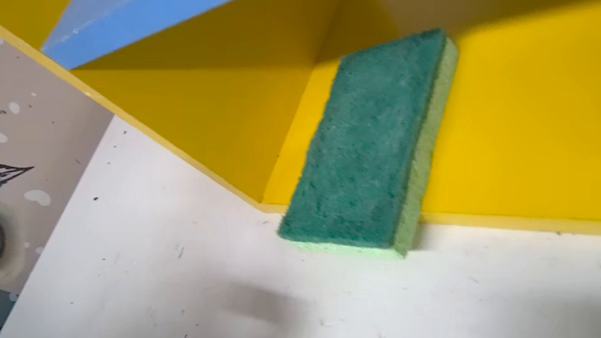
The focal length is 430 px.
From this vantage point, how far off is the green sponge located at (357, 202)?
It's about 20.3 cm away.
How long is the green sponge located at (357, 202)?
Estimated 11.5 cm.
